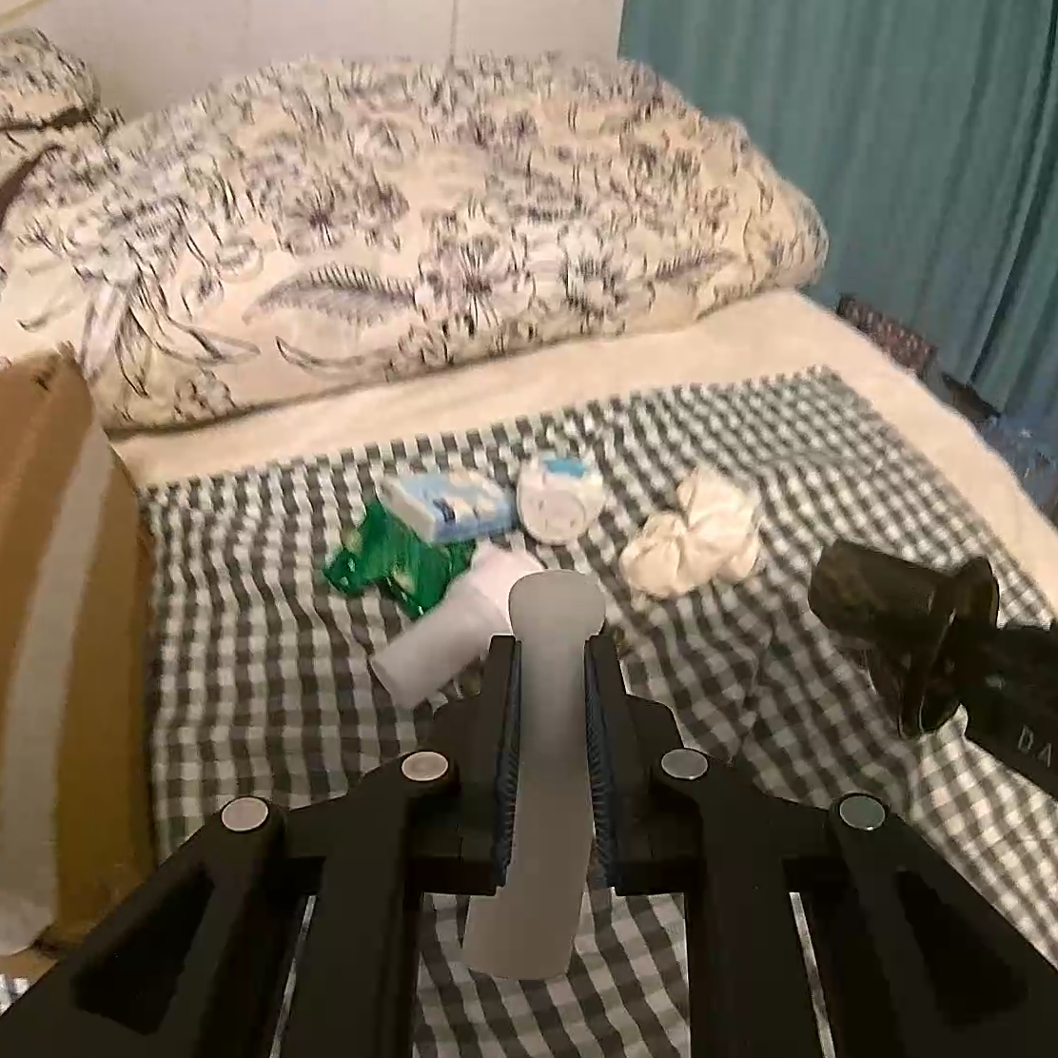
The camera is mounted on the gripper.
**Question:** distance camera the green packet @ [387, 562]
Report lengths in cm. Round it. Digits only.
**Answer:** 31

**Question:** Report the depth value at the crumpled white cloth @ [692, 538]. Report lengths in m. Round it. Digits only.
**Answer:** 0.32

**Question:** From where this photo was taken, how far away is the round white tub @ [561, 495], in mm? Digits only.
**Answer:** 333

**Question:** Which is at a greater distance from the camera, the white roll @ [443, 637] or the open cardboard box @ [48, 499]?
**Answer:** white roll

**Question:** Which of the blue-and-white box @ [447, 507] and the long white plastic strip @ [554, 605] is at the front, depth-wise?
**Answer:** long white plastic strip

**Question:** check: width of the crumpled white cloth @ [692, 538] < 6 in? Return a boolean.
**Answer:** True

